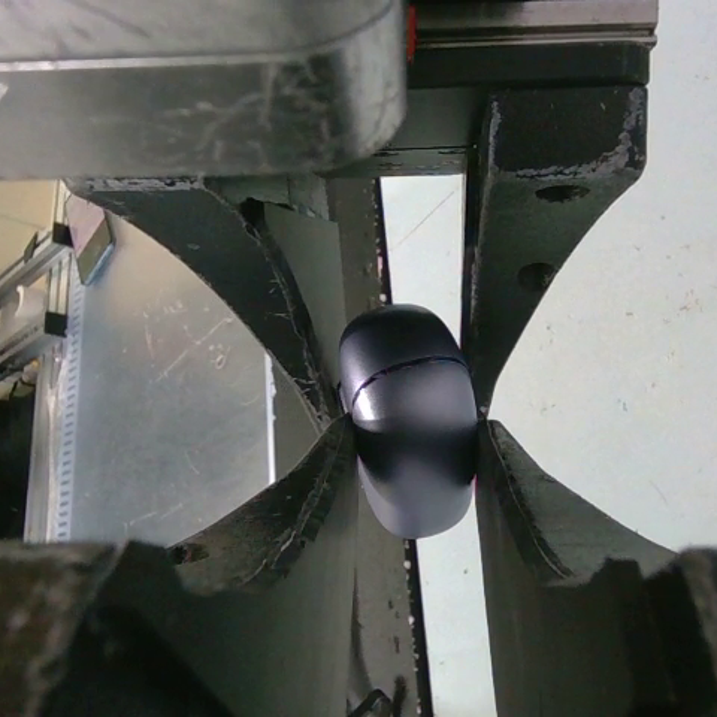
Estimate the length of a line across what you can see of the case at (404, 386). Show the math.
True size ≈ 5.4 cm
Endpoints: (384, 306), (442, 530)
Size in pixels = √((442 - 384)² + (530 - 306)²) = 231 px
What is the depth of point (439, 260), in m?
0.425
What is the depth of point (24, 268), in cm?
83.9
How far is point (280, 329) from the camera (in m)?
0.140
